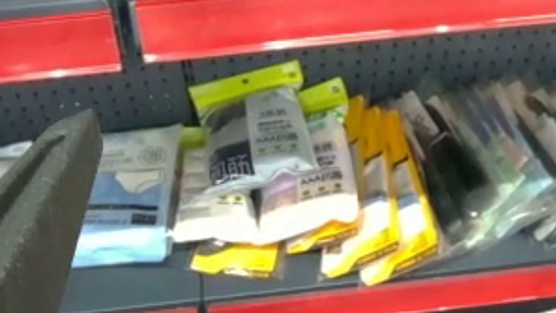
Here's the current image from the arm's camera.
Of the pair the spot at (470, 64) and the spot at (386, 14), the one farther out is the spot at (470, 64).
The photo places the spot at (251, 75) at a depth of 829 mm.
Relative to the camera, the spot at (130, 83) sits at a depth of 834 mm.
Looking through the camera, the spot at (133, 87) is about 843 mm away.
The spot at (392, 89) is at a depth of 859 mm.
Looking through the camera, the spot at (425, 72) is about 849 mm away.
